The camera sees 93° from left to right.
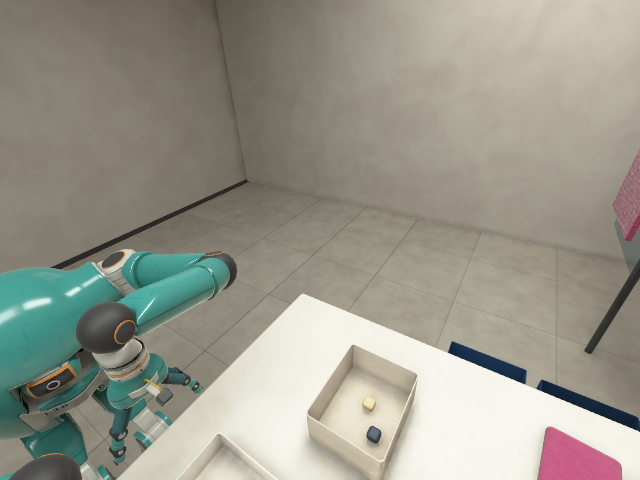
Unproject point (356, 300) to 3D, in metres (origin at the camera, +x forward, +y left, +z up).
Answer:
(2.215, -0.264, -0.438)

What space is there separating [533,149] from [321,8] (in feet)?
7.276

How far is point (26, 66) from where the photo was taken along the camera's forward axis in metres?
2.318

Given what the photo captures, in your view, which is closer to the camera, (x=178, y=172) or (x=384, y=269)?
(x=384, y=269)

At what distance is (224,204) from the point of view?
3.772 m

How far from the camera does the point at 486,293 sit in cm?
221.5

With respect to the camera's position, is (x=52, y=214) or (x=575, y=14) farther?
(x=52, y=214)

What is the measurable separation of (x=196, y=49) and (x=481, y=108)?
9.893 feet

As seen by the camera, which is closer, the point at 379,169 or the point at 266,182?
the point at 379,169

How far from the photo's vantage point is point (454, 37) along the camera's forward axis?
2.370 meters

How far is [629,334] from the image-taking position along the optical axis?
6.080ft

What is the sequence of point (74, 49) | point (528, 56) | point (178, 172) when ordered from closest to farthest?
point (528, 56)
point (74, 49)
point (178, 172)

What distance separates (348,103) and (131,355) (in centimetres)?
310.2

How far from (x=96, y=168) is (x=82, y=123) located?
396 mm

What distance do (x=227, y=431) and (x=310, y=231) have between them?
2436mm

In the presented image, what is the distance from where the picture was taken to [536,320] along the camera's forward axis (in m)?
1.979

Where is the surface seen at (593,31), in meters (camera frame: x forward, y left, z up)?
(1.968, -1.758, 1.340)

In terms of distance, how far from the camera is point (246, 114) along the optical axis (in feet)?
12.707

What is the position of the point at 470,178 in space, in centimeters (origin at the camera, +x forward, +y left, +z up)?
(278.0, -136.7, 55.9)

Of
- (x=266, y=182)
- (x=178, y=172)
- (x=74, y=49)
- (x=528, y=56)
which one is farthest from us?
(x=266, y=182)

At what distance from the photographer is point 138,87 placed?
9.840 feet

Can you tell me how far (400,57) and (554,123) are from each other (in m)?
1.316

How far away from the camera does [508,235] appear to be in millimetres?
2830
